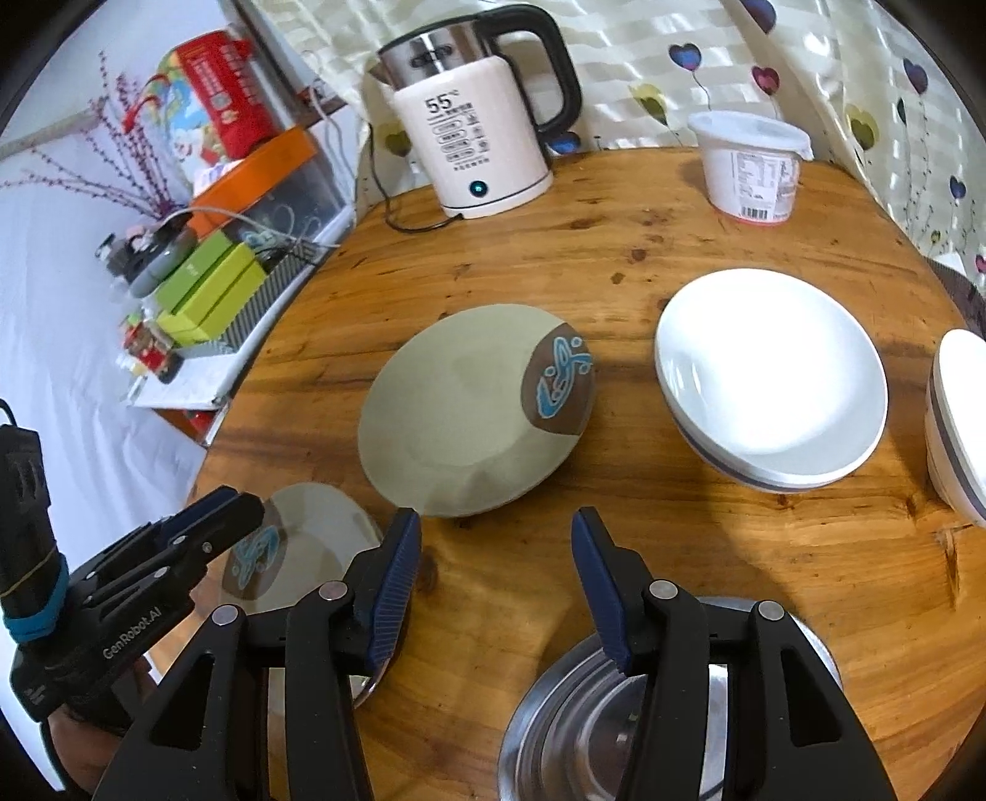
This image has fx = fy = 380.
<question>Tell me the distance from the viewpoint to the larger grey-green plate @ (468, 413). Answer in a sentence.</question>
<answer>Measured from the camera, the larger grey-green plate @ (468, 413) is 23 cm away.</answer>
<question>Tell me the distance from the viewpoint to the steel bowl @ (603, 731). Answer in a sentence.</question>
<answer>Measured from the camera, the steel bowl @ (603, 731) is 11 cm away.</answer>
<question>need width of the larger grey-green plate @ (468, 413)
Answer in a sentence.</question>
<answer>The real-world width of the larger grey-green plate @ (468, 413) is close to 15 cm.</answer>
